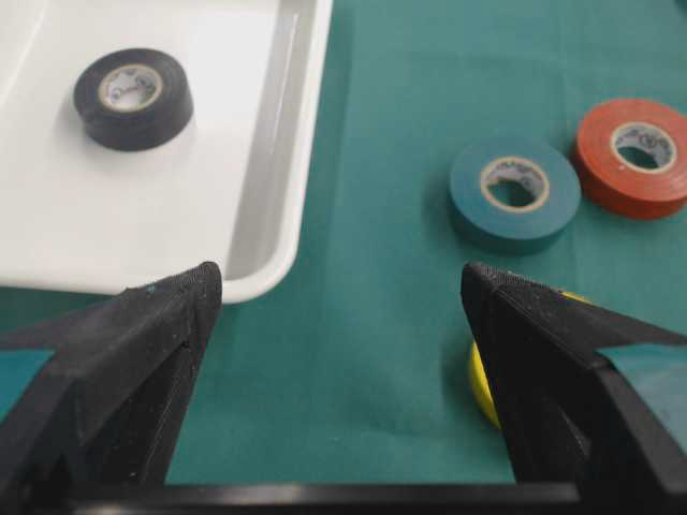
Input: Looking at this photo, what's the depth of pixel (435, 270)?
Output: 0.364 m.
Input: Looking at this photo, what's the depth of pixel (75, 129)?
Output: 0.413 m.
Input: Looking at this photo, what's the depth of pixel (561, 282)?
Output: 0.361 m.
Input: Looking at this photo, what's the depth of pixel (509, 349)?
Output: 0.137 m.
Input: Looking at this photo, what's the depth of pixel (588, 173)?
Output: 0.380 m.
